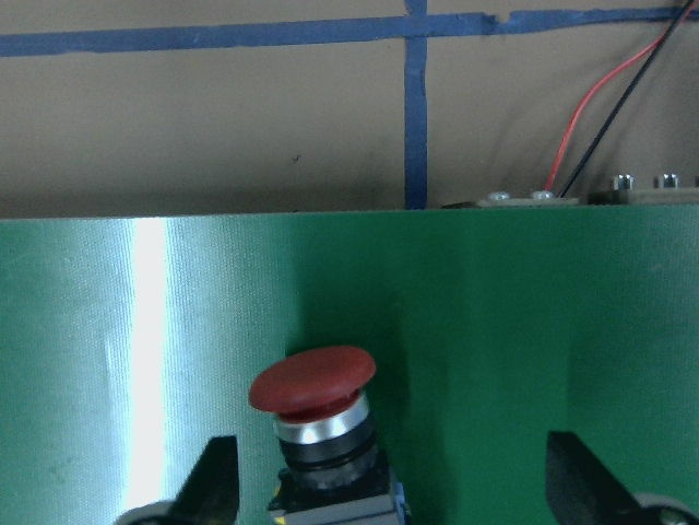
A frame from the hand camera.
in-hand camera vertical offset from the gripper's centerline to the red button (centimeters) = up by 2.3
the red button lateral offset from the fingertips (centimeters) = left by 2.2
